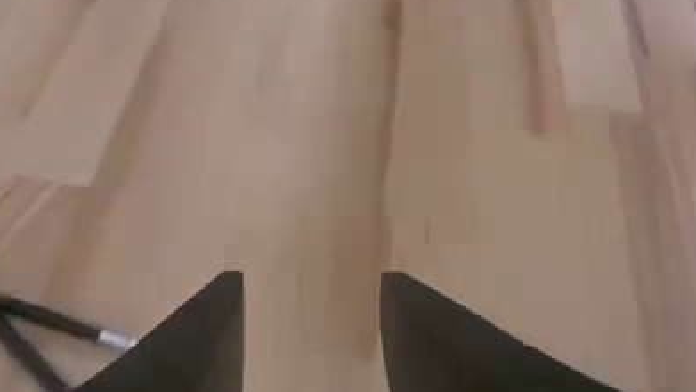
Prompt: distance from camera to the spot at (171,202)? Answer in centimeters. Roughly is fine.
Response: 26 centimeters

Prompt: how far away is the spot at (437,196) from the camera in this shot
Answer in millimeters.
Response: 283 millimeters

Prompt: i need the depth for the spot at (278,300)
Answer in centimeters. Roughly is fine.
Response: 24 centimeters

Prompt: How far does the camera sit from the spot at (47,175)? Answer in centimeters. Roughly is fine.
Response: 26 centimeters

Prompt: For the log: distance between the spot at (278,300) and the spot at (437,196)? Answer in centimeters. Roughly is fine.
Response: 9 centimeters

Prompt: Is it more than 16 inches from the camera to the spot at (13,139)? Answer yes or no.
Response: No

